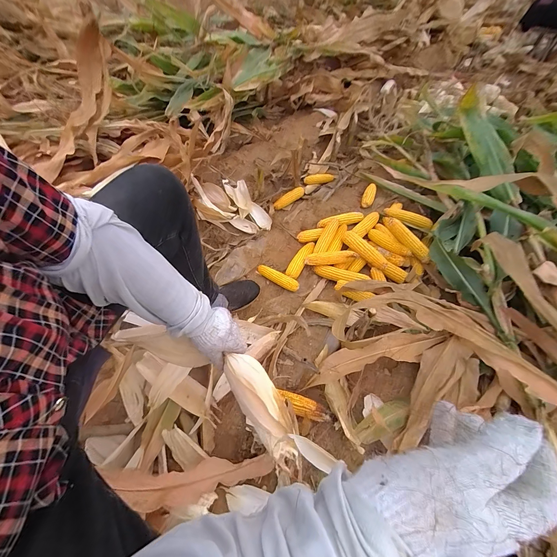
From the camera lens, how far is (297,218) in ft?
3.665

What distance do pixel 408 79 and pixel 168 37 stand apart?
1739 millimetres

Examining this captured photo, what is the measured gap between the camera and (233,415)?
70.4 cm

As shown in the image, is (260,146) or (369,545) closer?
(369,545)

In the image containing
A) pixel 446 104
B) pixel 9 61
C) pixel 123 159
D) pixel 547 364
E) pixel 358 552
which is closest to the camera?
pixel 358 552

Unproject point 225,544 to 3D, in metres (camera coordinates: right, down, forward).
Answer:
(-0.039, 0.199, 0.200)

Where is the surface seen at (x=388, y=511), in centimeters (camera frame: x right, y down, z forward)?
(7.0, 14.7, 16.9)

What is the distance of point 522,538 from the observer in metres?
0.165

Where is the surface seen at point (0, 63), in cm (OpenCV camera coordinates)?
(-135.7, -105.0, 131.0)

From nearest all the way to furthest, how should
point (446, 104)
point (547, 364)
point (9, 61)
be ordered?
point (547, 364)
point (9, 61)
point (446, 104)

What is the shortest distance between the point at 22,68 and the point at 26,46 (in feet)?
0.620

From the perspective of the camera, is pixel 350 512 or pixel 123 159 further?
pixel 123 159

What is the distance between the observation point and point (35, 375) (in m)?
0.247

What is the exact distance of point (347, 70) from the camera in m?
2.156

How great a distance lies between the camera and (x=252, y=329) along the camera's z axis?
81.3 cm

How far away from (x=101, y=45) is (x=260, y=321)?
110.5 cm

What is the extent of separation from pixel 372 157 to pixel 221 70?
79.5 centimetres

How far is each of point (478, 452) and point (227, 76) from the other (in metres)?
1.427

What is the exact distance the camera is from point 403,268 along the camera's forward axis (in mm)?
992

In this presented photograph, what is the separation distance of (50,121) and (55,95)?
0.859ft

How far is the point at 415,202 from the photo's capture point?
1153mm

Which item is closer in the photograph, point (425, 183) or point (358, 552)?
point (358, 552)

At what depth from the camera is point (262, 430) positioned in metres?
0.499
